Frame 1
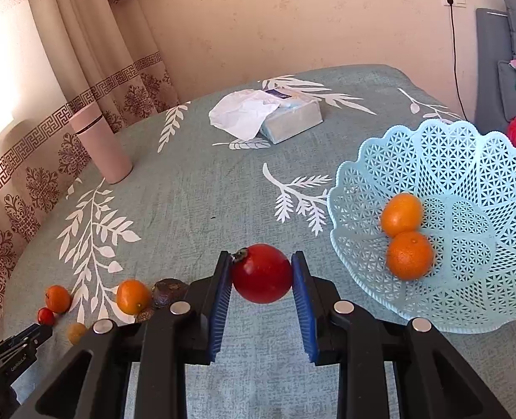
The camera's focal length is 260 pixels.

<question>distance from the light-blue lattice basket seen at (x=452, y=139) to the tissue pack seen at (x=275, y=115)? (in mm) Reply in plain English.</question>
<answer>Estimated: 236 mm.</answer>
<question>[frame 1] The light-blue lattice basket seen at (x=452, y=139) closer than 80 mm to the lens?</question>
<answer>No</answer>
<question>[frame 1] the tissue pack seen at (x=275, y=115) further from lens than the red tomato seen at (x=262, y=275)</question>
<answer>Yes</answer>
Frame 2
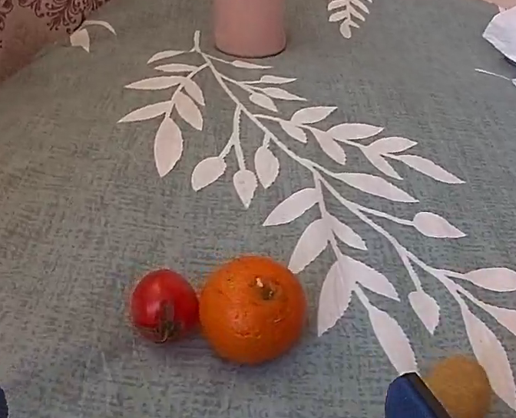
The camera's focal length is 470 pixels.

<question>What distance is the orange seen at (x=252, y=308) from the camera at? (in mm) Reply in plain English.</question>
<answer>Close to 155 mm.</answer>
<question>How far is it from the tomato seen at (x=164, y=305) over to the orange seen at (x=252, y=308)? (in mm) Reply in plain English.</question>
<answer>Best guess: 31 mm.</answer>
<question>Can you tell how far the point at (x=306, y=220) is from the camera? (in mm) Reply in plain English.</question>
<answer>Estimated at 230 mm.</answer>
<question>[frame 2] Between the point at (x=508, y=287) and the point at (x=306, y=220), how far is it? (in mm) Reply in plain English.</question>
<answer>Roughly 107 mm in a straight line.</answer>
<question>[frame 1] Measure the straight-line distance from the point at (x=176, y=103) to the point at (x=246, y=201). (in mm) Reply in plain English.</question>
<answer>The distance is about 1057 mm.</answer>
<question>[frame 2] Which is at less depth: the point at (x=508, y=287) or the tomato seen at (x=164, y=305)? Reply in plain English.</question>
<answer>The tomato seen at (x=164, y=305) is in front.</answer>
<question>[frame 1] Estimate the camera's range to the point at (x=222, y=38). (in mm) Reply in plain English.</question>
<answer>Looks like 983 mm.</answer>
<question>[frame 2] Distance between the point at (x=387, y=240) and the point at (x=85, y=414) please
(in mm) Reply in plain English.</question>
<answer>Straight line: 156 mm.</answer>
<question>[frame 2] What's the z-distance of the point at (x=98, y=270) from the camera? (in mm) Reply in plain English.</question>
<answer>The depth is 191 mm.</answer>
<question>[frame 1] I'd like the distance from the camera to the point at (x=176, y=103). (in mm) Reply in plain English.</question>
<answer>1150 mm.</answer>
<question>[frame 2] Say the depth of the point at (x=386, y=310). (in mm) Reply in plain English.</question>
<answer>Depth: 191 mm.</answer>
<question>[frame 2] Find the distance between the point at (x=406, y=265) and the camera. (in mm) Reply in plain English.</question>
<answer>Maybe 213 mm.</answer>
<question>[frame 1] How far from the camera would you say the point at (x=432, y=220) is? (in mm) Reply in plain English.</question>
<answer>Estimated at 203 mm.</answer>
